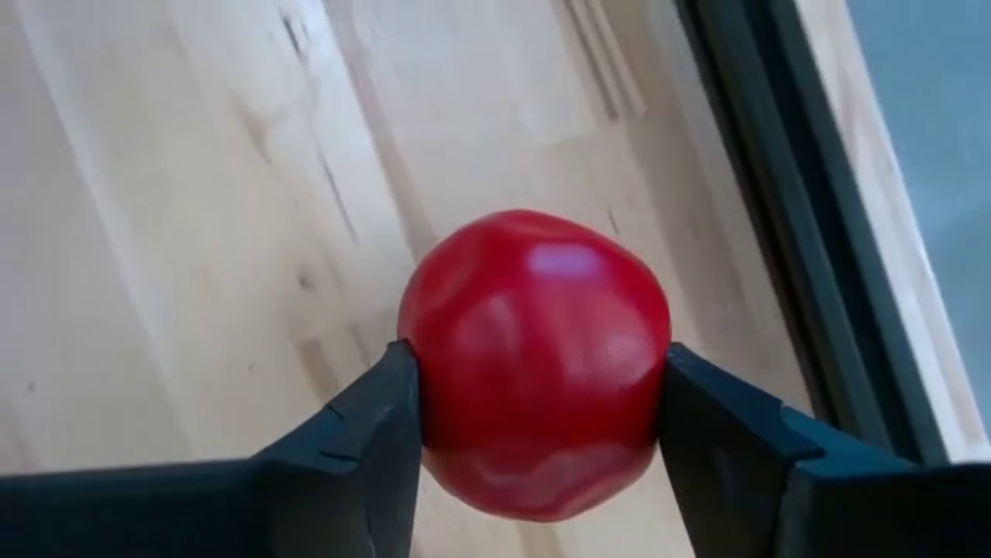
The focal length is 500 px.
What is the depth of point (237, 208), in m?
0.15
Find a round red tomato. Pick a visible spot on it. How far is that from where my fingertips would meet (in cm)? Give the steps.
Where the fingertips would meet: at (555, 364), depth ≈ 10.9 cm
Round red tomato: at (534, 323), depth ≈ 9.0 cm
Forward = object depth - fingertip depth = 9.0 - 10.9 = -1.9 cm
Right of the fingertips ≈ -0.5 cm
Down from the fingertips ≈ -1.1 cm
Distance = √(forward² + right² + down²) = √((-1.9)² + (-0.5)² + (-1.1)²) = 2.3 cm
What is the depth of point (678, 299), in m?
0.15
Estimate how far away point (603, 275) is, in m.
0.10
